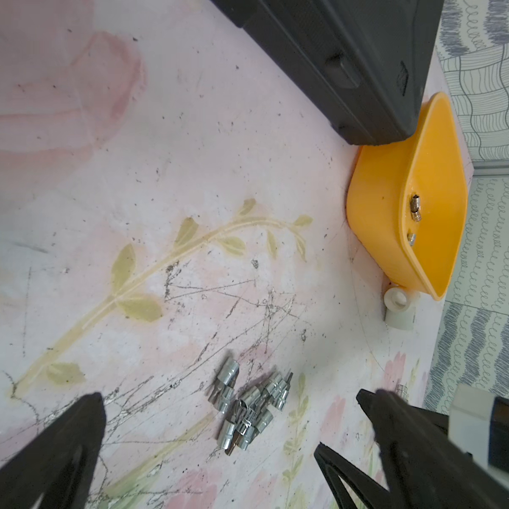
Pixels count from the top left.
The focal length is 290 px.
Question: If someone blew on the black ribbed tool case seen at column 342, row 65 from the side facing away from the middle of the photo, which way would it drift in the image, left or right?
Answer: left

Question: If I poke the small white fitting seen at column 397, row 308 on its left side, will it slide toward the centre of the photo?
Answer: no

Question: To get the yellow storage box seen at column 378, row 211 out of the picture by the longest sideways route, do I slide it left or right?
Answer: left

